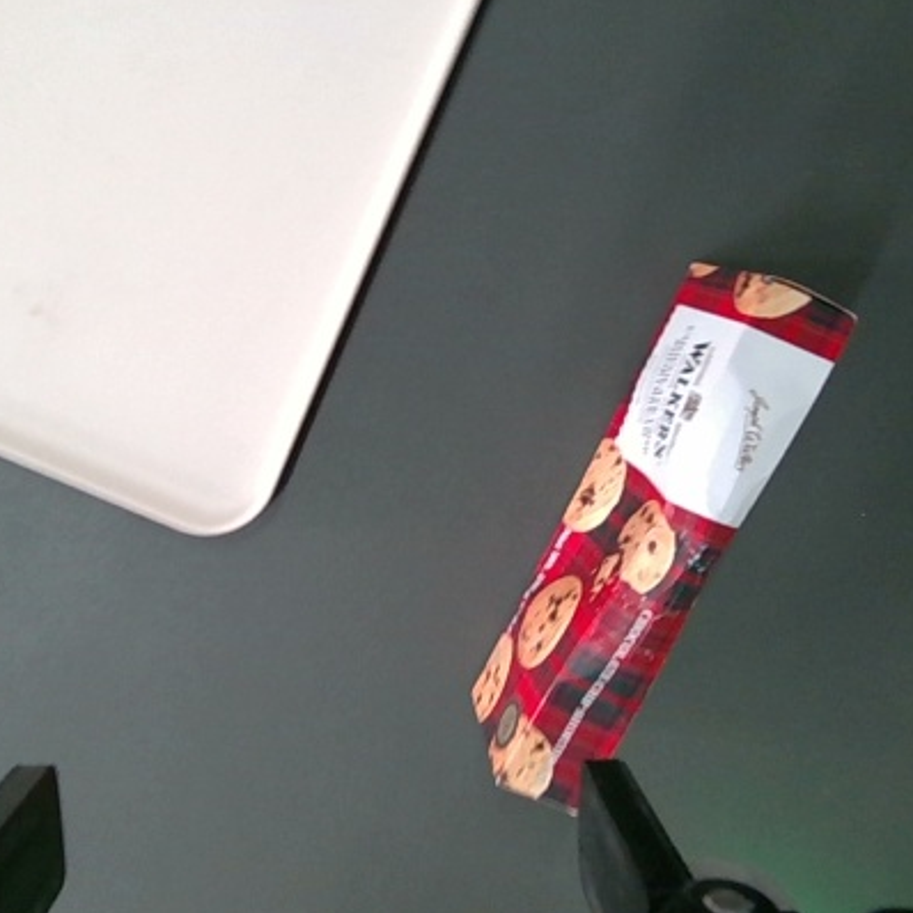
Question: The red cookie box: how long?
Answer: 23.6 cm

